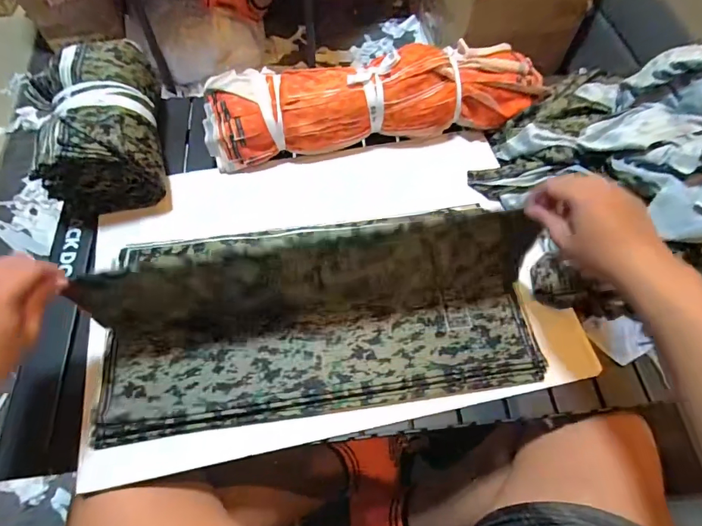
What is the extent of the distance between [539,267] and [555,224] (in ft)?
0.56

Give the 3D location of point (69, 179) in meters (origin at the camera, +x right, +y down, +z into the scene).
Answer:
(-0.372, -0.111, 0.559)

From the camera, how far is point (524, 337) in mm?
537

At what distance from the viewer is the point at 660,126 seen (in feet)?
1.71

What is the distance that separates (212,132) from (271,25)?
114.7cm

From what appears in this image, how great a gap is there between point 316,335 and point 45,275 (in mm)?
290

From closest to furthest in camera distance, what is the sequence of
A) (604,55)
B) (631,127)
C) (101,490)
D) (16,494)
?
(101,490), (631,127), (16,494), (604,55)

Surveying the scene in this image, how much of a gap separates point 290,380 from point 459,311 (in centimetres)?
23.3

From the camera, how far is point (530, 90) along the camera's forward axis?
2.302 ft

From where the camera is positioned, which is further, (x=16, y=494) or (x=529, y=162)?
(x=16, y=494)

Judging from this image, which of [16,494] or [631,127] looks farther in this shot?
[16,494]

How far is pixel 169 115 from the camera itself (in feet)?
2.39

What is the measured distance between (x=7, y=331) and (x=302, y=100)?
1.506 feet

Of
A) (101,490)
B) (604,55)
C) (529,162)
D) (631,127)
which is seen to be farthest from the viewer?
(604,55)

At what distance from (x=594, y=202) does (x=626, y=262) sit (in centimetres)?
6.5

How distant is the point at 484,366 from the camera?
0.51 metres

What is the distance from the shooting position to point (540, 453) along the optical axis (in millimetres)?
520

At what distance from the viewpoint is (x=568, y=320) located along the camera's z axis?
55.5 cm

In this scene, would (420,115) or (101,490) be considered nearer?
(101,490)

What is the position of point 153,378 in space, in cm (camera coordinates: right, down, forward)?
(-23.4, 13.7, 50.1)

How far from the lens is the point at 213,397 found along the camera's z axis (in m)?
0.49

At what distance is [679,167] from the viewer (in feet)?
1.56

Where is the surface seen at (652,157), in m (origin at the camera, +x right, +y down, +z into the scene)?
(0.357, -0.124, 0.500)
